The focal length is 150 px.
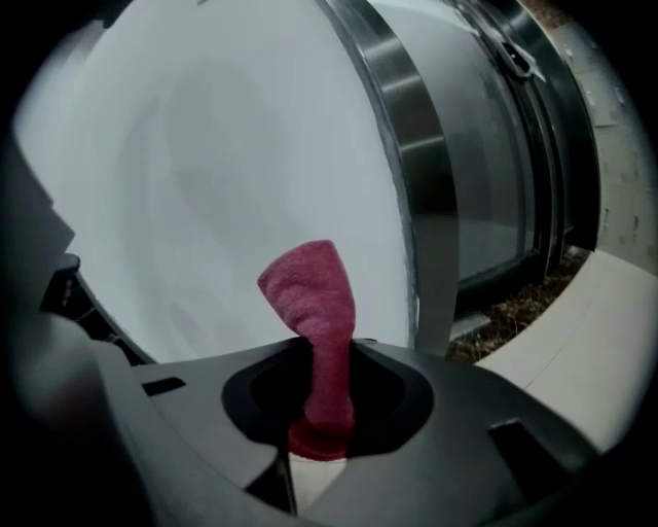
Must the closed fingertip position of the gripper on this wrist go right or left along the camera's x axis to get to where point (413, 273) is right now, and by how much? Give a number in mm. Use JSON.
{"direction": "right", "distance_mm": 140}

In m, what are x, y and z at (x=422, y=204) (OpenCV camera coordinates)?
(0.129, -0.075, 0.192)

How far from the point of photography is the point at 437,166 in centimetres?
17.6

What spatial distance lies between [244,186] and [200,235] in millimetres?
115

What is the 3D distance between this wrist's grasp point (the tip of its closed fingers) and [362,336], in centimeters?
20.7

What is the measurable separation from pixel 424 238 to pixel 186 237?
1.292ft

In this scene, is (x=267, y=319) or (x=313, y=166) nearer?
(x=313, y=166)

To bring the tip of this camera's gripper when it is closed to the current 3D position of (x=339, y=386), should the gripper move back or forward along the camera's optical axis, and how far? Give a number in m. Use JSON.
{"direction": "back", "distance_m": 0.022}

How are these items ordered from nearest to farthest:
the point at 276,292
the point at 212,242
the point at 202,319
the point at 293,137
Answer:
the point at 276,292, the point at 293,137, the point at 212,242, the point at 202,319

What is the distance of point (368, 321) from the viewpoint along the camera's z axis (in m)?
0.265

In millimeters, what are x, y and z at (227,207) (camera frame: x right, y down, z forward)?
(-156, -77, 205)

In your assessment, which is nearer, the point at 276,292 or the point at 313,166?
the point at 276,292

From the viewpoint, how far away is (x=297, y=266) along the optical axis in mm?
102

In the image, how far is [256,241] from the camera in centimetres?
22.1

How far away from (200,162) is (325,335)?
301 millimetres

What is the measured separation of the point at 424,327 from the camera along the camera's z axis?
25.6 centimetres

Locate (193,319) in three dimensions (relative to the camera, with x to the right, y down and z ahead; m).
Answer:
(-0.308, 0.139, 0.269)

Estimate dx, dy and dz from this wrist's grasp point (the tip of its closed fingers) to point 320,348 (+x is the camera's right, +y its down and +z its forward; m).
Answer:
(0.001, 0.004, -0.017)

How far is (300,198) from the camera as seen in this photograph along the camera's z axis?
7.99 inches

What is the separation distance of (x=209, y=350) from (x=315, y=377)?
1.286ft

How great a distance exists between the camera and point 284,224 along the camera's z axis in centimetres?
21.3

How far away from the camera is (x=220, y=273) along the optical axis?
9.27 inches

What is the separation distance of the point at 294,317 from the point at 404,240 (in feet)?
0.654

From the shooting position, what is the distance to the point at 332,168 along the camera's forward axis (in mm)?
192

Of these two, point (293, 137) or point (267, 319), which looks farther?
point (267, 319)

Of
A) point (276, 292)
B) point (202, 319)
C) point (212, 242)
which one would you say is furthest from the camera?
point (202, 319)

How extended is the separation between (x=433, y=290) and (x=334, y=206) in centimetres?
21.3
